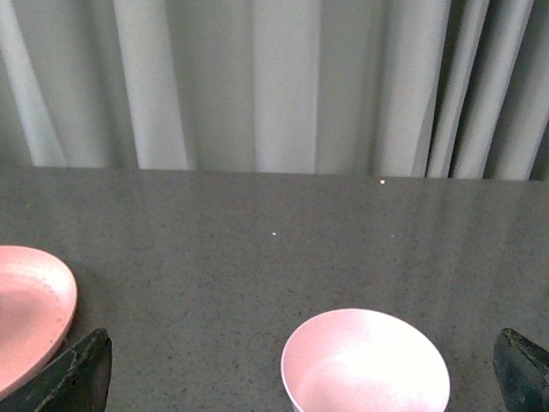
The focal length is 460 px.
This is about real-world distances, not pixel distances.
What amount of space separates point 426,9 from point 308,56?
151 mm

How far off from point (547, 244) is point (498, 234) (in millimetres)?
55

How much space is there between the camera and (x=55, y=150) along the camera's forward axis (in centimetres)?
72.7

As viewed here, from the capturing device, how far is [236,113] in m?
0.700

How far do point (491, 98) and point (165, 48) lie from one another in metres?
0.438

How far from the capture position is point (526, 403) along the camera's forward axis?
8.7 centimetres

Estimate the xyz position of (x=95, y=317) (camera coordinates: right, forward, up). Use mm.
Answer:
(-173, 436, -107)

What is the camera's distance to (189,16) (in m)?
0.632

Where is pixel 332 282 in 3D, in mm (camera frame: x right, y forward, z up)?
(61, 491, -81)

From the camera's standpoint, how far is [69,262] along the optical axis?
20.22 inches

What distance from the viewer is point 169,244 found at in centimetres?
54.8

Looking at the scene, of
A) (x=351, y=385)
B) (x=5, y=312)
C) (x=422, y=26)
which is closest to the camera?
(x=351, y=385)

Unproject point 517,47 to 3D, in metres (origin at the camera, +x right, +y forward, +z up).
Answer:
(0.296, 0.583, 0.193)

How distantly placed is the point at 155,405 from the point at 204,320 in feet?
0.328

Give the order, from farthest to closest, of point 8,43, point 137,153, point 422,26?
point 137,153, point 8,43, point 422,26

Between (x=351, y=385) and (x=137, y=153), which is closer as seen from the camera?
(x=351, y=385)

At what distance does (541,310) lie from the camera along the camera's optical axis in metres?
0.459

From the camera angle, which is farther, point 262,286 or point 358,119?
point 358,119

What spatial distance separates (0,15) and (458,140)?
2.124 ft

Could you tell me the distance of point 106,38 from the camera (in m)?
0.661

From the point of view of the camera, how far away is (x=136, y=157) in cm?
75.6

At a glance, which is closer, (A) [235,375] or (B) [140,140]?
(A) [235,375]

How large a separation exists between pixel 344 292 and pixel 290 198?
20.8cm
